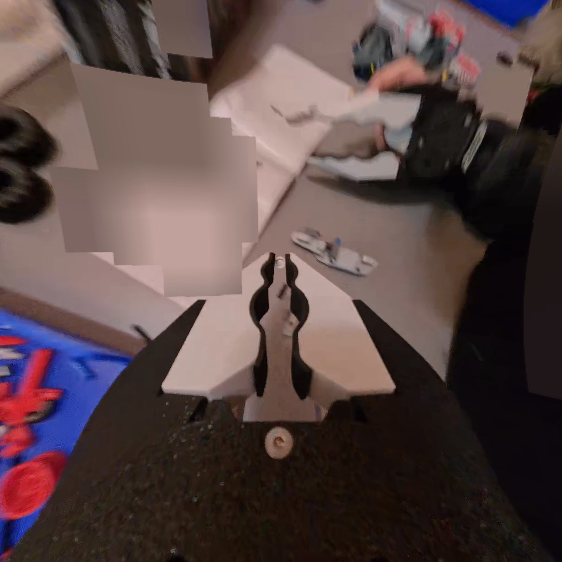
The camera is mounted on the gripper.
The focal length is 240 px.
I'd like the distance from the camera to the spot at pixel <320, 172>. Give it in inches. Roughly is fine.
12in.
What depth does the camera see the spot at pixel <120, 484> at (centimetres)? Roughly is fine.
4cm.
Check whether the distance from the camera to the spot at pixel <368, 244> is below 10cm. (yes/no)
No.
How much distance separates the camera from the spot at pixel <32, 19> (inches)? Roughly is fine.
11in.
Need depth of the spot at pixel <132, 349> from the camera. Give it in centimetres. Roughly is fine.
21cm.
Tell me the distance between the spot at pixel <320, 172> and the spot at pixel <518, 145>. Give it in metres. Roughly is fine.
0.18m.
